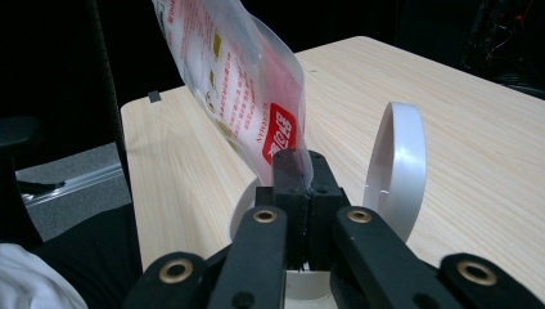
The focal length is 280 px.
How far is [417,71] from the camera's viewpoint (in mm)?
531

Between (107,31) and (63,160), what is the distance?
2.482 feet

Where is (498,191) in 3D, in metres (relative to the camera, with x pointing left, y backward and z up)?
(-0.248, -0.304, -0.041)

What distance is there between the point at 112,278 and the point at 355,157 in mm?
345

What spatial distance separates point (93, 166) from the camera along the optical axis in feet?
4.439

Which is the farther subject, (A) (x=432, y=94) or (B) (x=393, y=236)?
(A) (x=432, y=94)

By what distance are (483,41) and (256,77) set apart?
1.946m

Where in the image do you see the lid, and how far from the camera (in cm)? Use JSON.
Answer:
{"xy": [402, 168], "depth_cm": 10.7}

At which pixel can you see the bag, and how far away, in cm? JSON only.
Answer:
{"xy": [238, 77], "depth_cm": 11.9}

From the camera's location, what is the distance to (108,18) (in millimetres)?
1034

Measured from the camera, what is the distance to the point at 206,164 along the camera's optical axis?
15.21 inches

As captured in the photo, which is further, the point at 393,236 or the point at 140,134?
the point at 140,134

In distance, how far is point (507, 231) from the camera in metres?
0.268

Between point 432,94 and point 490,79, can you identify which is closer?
point 432,94

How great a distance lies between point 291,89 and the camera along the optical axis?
0.103 metres

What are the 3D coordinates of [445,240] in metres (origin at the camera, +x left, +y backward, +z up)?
(-0.167, -0.267, -0.083)

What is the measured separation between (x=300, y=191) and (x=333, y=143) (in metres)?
0.321

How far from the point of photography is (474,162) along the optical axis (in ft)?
1.111

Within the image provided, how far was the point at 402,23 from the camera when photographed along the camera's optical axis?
4.676 ft
